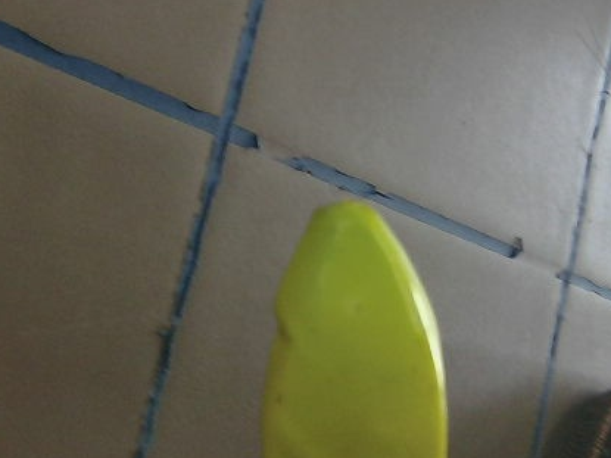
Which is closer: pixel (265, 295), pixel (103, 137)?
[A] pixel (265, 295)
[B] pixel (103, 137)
B
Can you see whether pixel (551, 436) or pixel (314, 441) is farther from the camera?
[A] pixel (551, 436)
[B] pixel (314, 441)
A
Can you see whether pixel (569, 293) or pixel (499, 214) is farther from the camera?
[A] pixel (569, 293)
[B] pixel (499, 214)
A
